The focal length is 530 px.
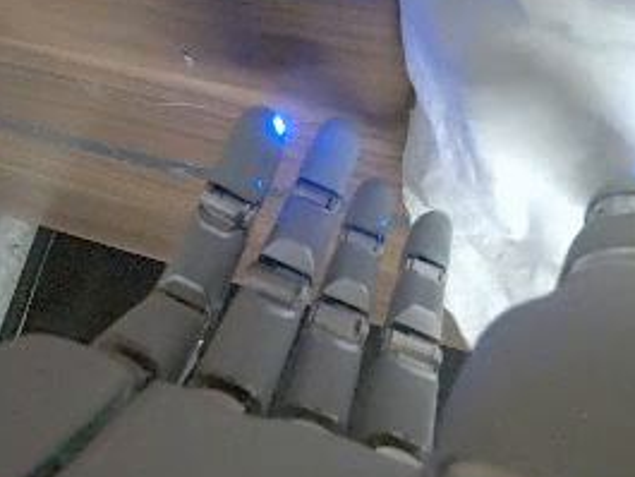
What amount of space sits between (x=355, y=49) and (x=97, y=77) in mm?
141

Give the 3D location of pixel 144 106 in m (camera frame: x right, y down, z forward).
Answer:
(-0.083, -0.057, 0.273)

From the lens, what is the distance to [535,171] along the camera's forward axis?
15.5 centimetres

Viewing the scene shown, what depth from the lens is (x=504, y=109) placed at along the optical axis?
0.146 metres

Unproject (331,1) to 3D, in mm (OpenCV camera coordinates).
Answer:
(5, -64, 168)

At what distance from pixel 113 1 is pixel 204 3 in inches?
1.59

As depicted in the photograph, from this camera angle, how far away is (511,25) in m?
0.130

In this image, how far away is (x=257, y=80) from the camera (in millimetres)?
218

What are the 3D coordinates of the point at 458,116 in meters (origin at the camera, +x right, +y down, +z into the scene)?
(0.041, -0.032, 0.155)

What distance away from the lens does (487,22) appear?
0.132 metres

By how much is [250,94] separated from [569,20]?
13.6 centimetres

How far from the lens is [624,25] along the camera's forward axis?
4.73 inches

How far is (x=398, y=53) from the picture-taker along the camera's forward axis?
0.576ft

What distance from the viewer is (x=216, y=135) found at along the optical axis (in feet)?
0.899

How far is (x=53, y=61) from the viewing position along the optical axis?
264mm

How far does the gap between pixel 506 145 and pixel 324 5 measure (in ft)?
0.223

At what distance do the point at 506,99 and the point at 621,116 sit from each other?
0.094 feet
